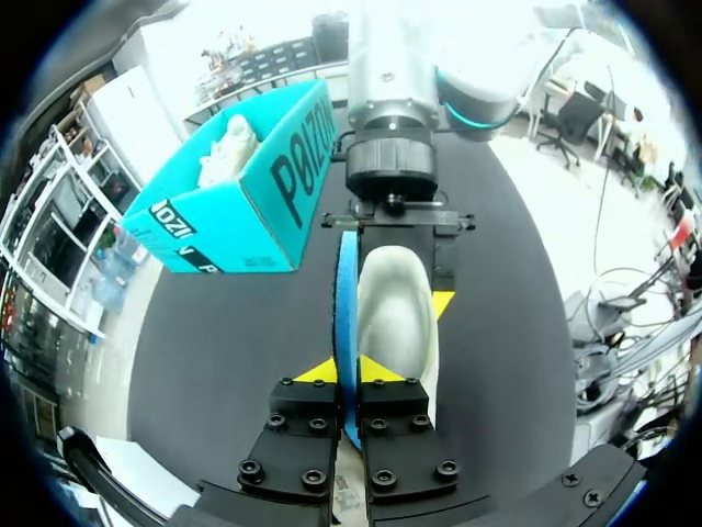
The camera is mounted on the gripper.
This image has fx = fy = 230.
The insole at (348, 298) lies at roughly 3.6 in from the camera.
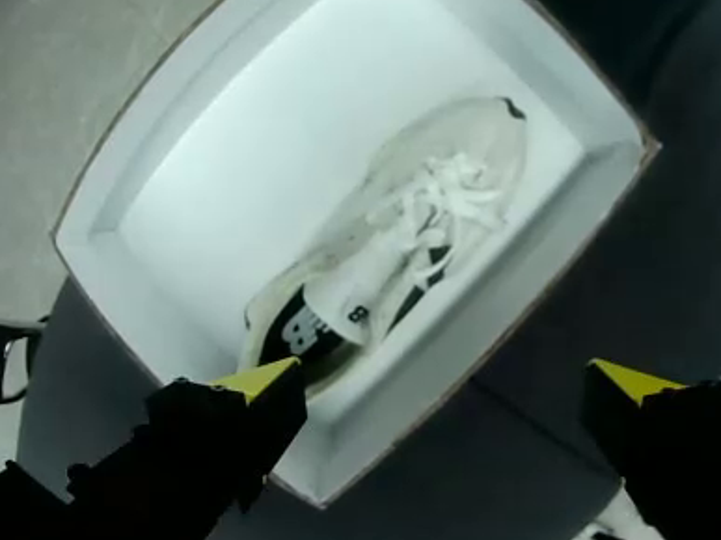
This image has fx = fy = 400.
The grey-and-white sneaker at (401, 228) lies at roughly 9.3 in from the camera.
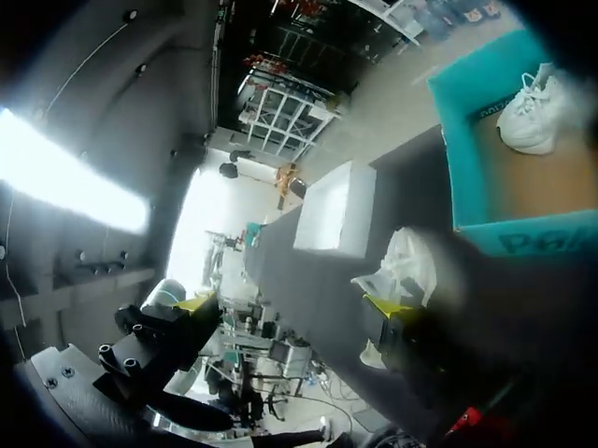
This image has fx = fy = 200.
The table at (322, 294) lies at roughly 28.0 in from the camera.
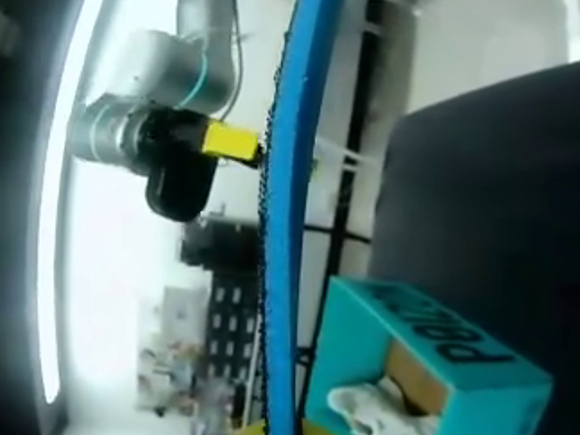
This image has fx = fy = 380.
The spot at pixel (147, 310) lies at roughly 120.5 in from the camera.
